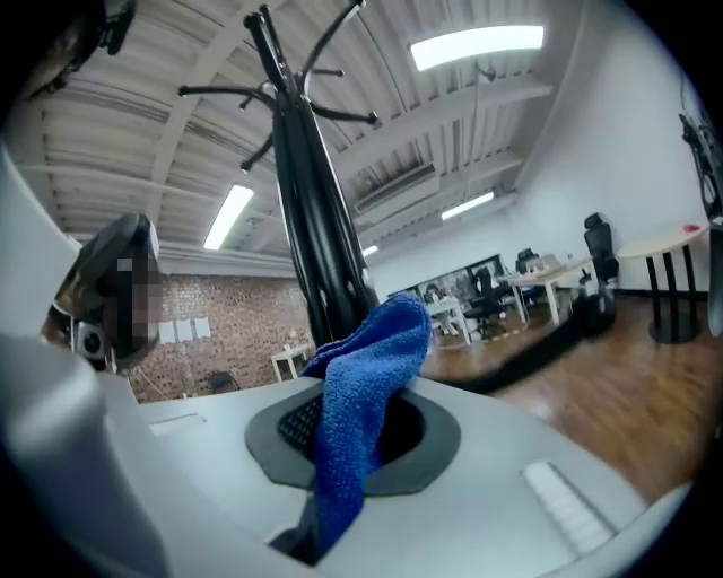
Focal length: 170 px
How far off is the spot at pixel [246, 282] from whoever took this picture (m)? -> 3.13 m
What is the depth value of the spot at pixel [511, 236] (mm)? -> 3510 mm
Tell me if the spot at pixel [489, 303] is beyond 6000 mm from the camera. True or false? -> false
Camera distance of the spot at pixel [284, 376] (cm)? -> 304 cm
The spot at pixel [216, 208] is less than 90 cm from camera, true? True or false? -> false
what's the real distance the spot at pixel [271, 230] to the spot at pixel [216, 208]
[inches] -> 37 in
